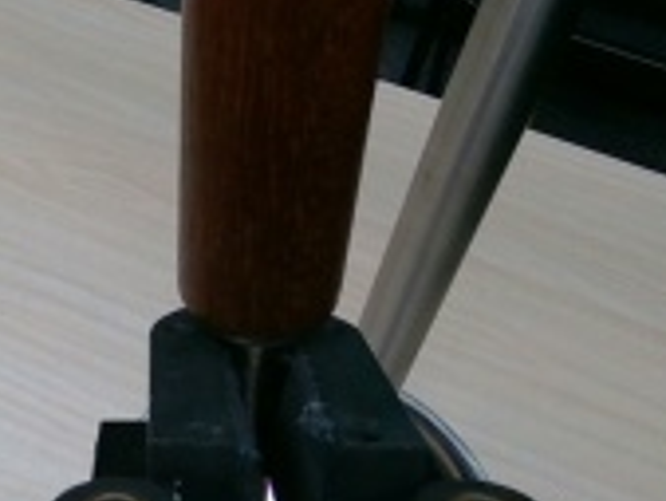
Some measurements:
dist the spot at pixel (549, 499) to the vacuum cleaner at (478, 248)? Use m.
I'd need a view that shows the vacuum cleaner, and this one doesn't.
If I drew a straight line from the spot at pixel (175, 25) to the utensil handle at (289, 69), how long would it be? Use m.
0.482 metres
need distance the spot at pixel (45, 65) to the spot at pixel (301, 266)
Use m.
0.437 metres
